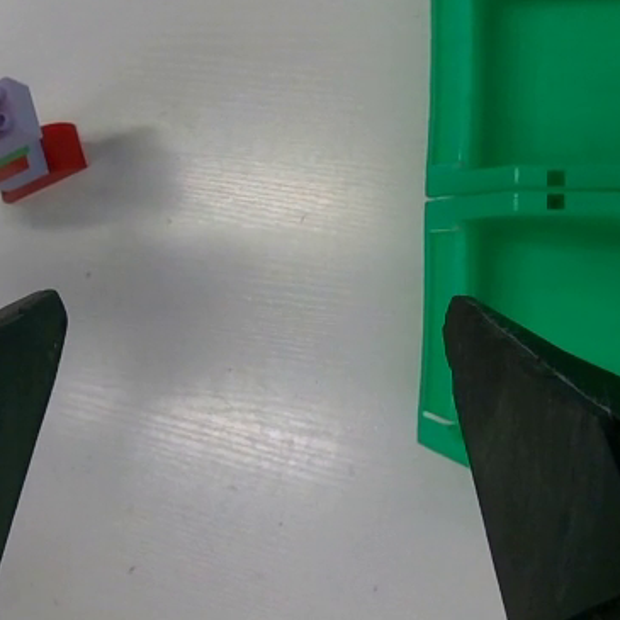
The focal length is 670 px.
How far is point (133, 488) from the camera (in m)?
0.395
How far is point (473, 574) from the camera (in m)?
0.336
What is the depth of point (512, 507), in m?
0.106
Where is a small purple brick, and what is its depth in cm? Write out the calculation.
Pixel: (11, 106)
Opposite edges: (10, 153), (14, 80)
Span in pixels = √((14 - 10)² + (153 - 80)²) = 73 px
Actual span ≈ 3.7 cm
Distance from the camera = focal length · actual span / span in pixels = 670 · 3.7 / 73 = 34.0 cm
